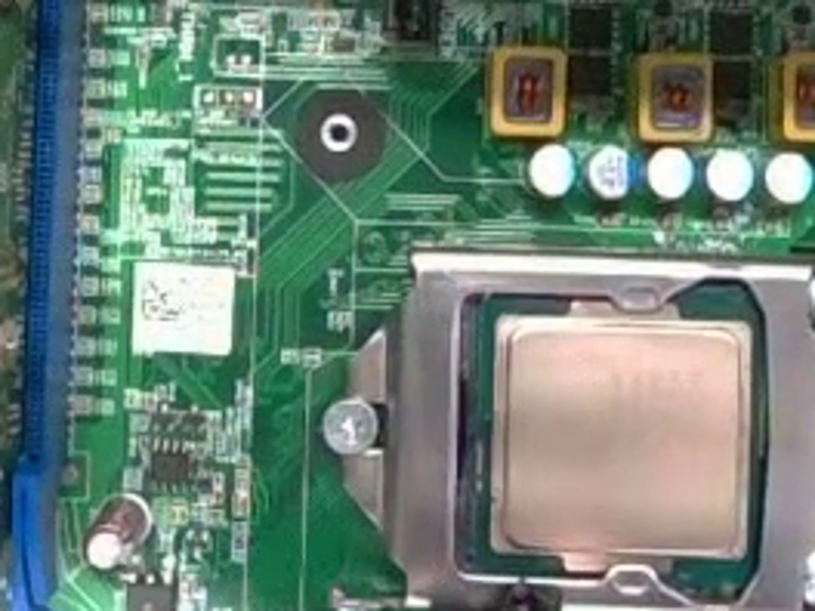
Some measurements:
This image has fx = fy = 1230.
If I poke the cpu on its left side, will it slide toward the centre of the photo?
no

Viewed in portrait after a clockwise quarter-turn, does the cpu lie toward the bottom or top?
bottom

